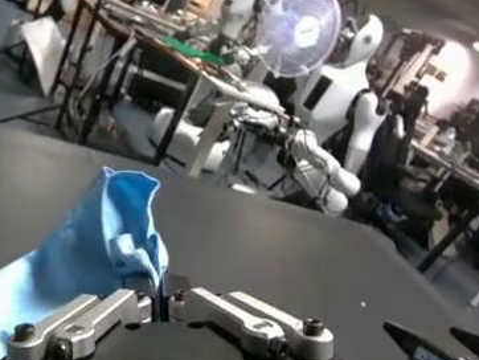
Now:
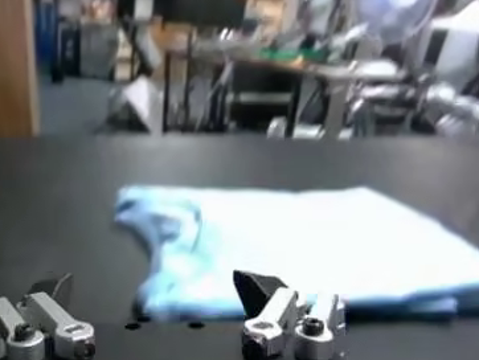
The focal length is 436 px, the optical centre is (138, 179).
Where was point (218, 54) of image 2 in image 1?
[128, 24]
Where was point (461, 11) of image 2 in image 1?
[347, 67]
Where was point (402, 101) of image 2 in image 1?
[276, 132]
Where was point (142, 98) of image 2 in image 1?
[41, 41]
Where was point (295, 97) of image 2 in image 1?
[188, 92]
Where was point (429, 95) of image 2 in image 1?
[297, 138]
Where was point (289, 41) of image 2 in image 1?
[202, 35]
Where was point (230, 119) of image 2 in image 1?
[127, 90]
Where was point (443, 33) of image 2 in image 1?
[328, 82]
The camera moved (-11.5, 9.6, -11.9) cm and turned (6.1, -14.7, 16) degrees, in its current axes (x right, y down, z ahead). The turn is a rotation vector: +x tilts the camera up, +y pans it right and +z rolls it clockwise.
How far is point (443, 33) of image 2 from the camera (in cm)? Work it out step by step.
Same point in image 1: (328, 82)
Lens distortion: small
Without the rotation = (328, 82) rotated by (-6.1, 14.7, -16) degrees = (438, 47)
Disparity in y = 47 - 33 = 14 px
Pixels from centre = 47 - 179 = -132 px
Depth = (focal length · move down - pixels from centre · move ahead) / disparity = (436 · 9.6 - (-132) · (-11.9)) / 14 = (4185.6 - 1570.8) / 14 = 2614.8 / 14 = 186.8 cm
